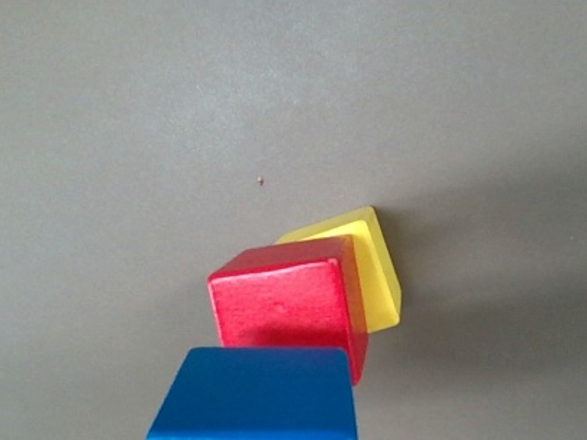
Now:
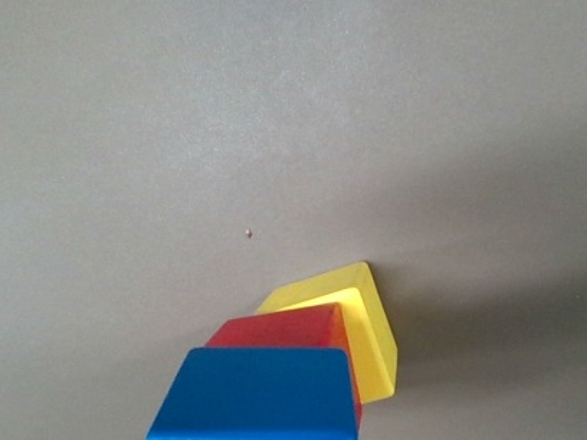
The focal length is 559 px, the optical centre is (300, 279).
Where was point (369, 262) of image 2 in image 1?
[374, 207]
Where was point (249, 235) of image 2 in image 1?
[261, 182]
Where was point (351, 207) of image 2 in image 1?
[358, 154]
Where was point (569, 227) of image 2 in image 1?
[563, 171]
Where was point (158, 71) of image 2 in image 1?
[176, 24]
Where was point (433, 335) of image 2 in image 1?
[435, 277]
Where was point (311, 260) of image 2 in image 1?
[320, 206]
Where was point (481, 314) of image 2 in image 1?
[480, 256]
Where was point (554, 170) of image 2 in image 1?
[550, 116]
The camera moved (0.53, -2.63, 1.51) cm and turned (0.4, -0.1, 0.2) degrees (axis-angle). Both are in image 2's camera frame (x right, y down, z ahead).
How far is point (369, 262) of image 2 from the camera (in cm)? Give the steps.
Same point in image 1: (374, 207)
Lens distortion: small
With the camera's turn undone = (374, 207) rotated by (-0.4, 0.1, -0.2) degrees = (375, 211)
Disparity in y = 211 − 262 = -51 px
Pixels from centre = 211 − 279 = -68 px
Depth = (focal length × move down − pixels from centre × move ahead) / disparity = (559 × (-2.63) − (-68) × 1.51) / (-51) = (-1470.17 − (-102.68)) / (-51) = -1367.49 / (-51) = 26.8 cm
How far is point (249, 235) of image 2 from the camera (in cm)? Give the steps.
Same point in image 1: (261, 182)
Lens distortion: small
With the camera's turn undone = (261, 182) rotated by (-0.4, 0.1, -0.2) degrees = (262, 186)
Disparity in y = 186 − 235 = -49 px
Pixels from centre = 186 − 279 = -93 px
Depth = (focal length × move down − pixels from centre × move ahead) / disparity = (559 × (-2.63) − (-93) × 1.51) / (-49) = (-1470.17 − (-140.43)) / (-49) = -1329.74 / (-49) = 27.1 cm
